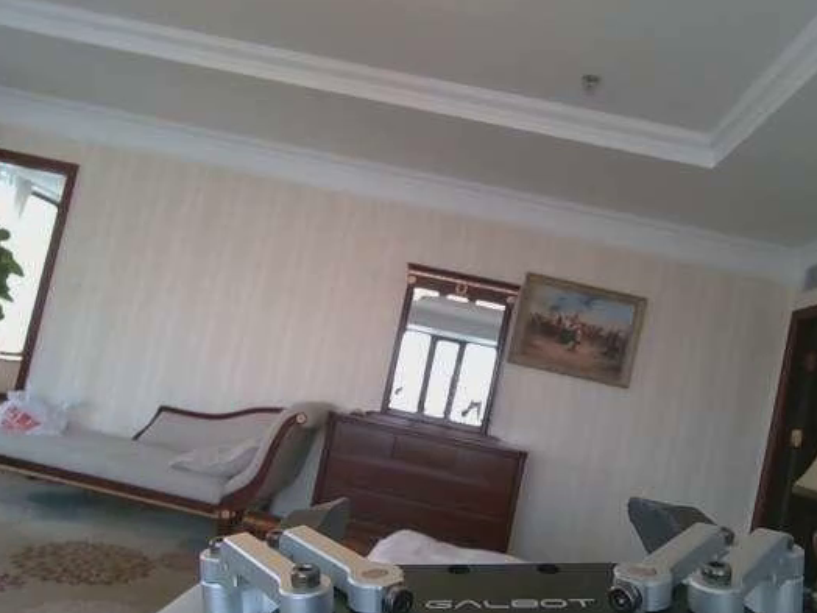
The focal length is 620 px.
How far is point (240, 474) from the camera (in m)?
3.247
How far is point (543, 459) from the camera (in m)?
3.877
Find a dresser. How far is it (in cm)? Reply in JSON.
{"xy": [443, 482], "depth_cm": 350.0}
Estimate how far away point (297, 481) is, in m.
3.790
